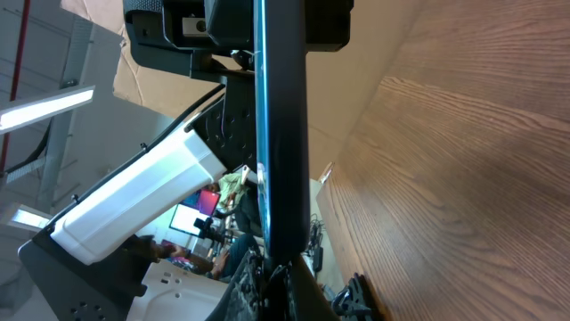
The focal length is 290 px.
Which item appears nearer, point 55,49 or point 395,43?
point 395,43

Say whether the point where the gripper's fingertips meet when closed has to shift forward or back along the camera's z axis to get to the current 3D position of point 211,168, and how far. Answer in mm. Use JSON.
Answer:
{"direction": "forward", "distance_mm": 167}

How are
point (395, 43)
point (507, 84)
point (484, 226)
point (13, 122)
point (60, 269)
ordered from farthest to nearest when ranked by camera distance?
point (13, 122) > point (395, 43) > point (507, 84) > point (484, 226) > point (60, 269)

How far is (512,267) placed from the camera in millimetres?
314

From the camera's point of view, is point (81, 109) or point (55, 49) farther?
point (81, 109)

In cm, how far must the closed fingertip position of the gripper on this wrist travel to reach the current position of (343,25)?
12.2

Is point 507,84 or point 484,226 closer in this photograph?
point 484,226

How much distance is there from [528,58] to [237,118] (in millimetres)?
427

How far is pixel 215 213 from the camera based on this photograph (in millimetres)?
2526

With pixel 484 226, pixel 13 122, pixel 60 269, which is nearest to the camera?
pixel 60 269

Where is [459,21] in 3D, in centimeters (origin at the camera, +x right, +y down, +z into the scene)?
(36.0, -28.0, 58.5)

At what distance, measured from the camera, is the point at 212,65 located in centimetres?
24.1

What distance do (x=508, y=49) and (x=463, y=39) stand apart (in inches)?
4.93

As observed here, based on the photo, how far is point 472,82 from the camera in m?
0.48

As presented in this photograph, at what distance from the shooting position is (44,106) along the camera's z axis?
231.7cm

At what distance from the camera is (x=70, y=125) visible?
10.402 ft

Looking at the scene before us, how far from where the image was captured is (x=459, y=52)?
1.794ft

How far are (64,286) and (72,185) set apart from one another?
385.1 centimetres

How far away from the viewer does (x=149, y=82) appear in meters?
0.76

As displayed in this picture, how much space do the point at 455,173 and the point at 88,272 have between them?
494 millimetres

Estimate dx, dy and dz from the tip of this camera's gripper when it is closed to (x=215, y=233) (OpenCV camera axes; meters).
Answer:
(-0.539, 0.554, 2.209)

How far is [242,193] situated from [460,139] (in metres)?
3.12

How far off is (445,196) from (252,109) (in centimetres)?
35.4

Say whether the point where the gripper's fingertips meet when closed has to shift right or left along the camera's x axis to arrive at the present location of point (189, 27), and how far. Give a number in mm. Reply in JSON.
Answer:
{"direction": "left", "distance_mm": 51}

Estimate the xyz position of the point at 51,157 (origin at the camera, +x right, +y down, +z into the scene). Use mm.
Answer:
(-2517, -19, 3113)

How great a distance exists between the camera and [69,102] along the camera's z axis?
256.0 cm

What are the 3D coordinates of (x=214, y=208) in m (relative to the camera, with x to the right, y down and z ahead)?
(-0.604, 0.431, 2.546)
